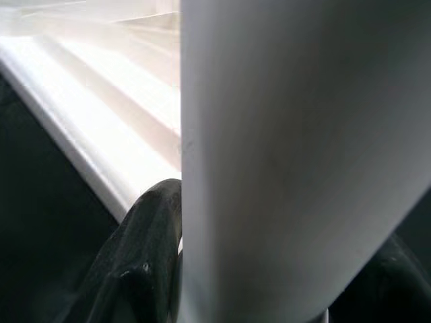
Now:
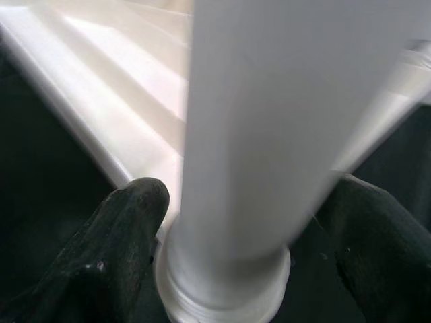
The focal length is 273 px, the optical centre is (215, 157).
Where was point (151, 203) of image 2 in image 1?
moved
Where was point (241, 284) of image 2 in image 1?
out of view
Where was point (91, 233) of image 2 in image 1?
on the gripper
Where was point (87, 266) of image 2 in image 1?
on the gripper
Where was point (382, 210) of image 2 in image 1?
on the gripper
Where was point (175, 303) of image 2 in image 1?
out of view
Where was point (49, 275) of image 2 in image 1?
on the gripper
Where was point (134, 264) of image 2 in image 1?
on the gripper
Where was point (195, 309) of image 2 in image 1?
out of view
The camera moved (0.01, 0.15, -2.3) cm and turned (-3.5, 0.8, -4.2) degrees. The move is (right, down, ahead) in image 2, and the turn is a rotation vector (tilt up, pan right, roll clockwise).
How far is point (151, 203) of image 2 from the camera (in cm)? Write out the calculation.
Match in image 1: it moved, so can't triangulate
Depth ≈ 8.2 cm
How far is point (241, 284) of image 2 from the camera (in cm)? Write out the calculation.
Match in image 1: out of view, so can't triangulate
Depth ≈ 8.5 cm
